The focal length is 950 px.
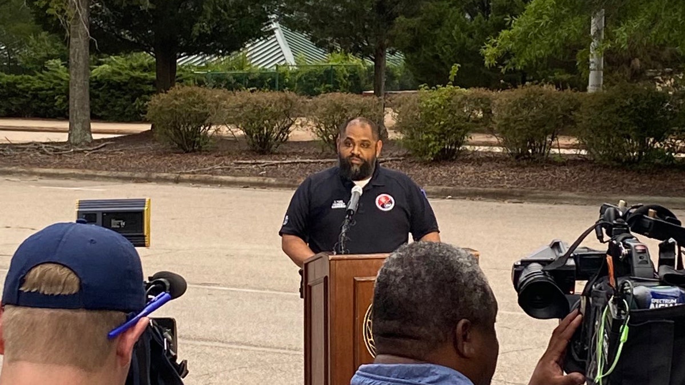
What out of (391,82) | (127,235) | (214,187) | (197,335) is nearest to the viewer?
(127,235)

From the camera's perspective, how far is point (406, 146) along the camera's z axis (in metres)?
18.5

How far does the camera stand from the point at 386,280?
6.93 feet

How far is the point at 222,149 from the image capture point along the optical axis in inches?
813

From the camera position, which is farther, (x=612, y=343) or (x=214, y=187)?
(x=214, y=187)

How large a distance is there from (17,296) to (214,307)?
5.96 m

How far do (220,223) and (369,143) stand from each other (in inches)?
289

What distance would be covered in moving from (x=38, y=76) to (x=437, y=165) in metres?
25.0

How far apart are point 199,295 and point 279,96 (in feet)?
37.7

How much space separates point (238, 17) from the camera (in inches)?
925

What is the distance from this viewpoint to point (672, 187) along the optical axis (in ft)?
50.2

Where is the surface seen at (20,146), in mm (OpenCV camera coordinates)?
(-7364, -1046, 21844)

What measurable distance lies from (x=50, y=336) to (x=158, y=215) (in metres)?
11.4

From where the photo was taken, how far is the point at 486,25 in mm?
25625

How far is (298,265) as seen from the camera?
5.19 m

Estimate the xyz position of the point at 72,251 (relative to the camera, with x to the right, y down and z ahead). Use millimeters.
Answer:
(-556, 122, 1964)

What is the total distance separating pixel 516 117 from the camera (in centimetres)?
1727

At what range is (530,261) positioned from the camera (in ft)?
9.53

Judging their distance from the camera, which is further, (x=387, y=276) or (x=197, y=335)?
(x=197, y=335)

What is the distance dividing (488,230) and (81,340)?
33.8 feet

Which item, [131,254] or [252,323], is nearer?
[131,254]

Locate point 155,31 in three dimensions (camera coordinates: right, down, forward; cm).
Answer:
(-456, -393, 2330)

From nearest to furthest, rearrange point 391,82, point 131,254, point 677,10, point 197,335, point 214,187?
1. point 131,254
2. point 197,335
3. point 677,10
4. point 214,187
5. point 391,82
